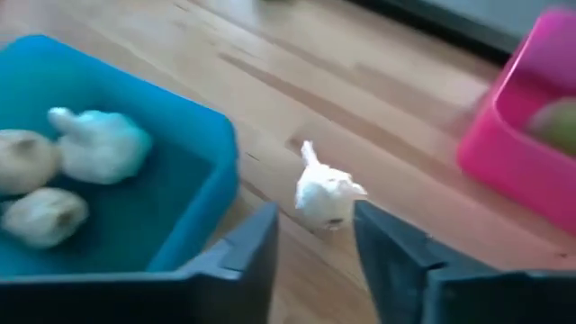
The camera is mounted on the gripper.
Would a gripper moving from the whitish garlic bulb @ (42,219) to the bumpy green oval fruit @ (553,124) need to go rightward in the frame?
Yes.
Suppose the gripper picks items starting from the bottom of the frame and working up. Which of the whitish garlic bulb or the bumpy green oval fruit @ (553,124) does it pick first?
The whitish garlic bulb.
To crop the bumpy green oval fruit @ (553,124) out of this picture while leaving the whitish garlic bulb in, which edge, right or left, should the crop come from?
Right.
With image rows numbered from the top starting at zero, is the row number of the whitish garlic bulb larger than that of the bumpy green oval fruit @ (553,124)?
Yes.
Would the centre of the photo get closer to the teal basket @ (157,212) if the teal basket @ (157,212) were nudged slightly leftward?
No.
